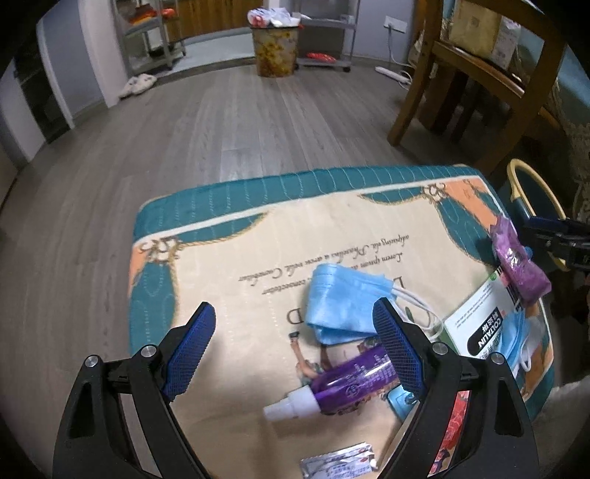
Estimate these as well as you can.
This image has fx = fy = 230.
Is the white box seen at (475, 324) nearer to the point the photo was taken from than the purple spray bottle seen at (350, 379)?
no
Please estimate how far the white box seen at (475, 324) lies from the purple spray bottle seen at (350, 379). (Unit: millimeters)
132
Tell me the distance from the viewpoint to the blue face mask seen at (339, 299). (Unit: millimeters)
149
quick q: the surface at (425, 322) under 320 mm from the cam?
yes
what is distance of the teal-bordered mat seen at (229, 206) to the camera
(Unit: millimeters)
218
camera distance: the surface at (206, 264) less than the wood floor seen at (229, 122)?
yes
